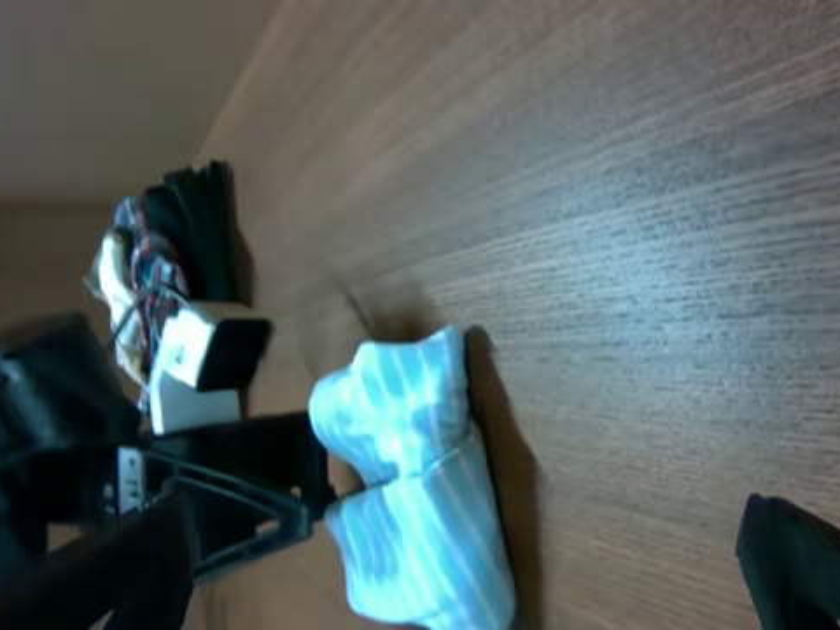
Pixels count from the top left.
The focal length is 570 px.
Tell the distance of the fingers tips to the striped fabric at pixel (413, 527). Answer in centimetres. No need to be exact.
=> 15 centimetres away.
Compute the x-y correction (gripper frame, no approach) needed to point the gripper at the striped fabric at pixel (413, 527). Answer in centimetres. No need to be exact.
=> Go 3 centimetres left and 10 centimetres down.
